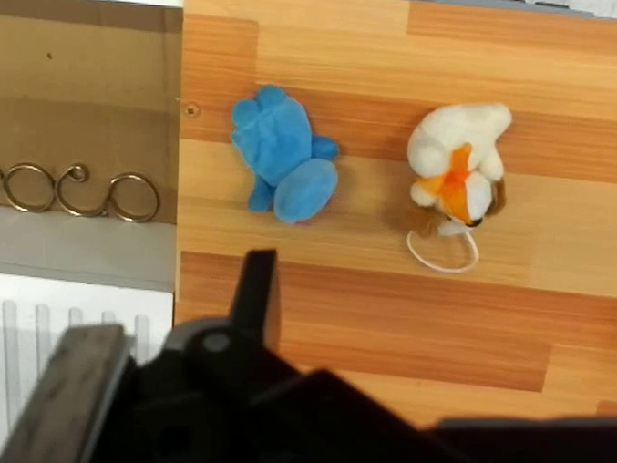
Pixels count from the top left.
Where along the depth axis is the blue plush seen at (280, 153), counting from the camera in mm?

323 millimeters.

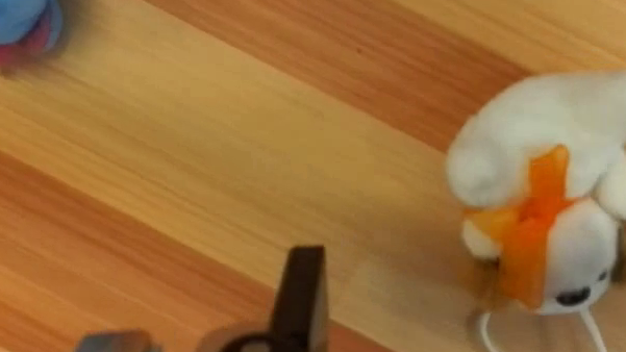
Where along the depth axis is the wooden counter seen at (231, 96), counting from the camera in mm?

238 millimeters.

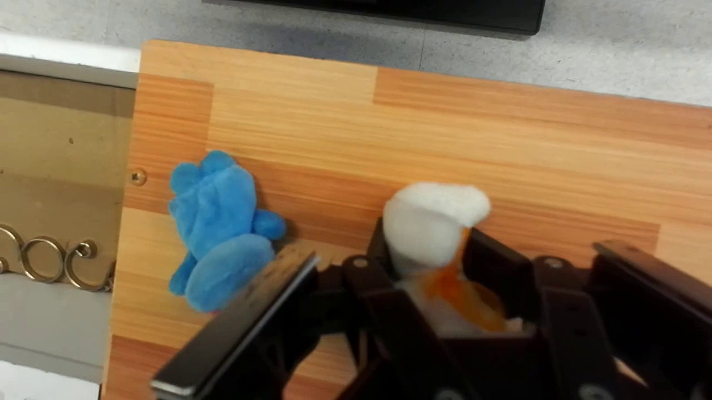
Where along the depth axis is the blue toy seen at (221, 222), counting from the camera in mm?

167 millimeters.

